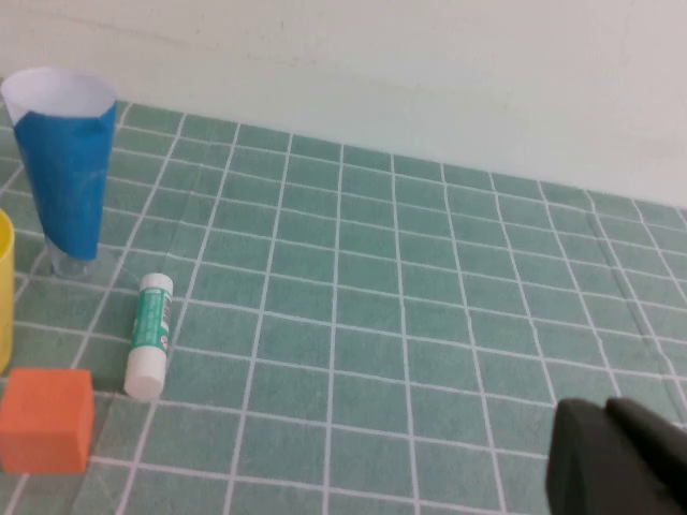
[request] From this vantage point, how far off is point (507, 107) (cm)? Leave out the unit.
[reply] 59.2
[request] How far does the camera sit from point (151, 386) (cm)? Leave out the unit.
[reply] 34.4
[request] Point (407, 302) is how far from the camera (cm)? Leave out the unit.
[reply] 45.7
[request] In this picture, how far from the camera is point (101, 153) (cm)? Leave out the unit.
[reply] 34.4
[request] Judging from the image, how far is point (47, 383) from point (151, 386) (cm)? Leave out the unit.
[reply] 5.5
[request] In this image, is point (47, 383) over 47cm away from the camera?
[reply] Nope
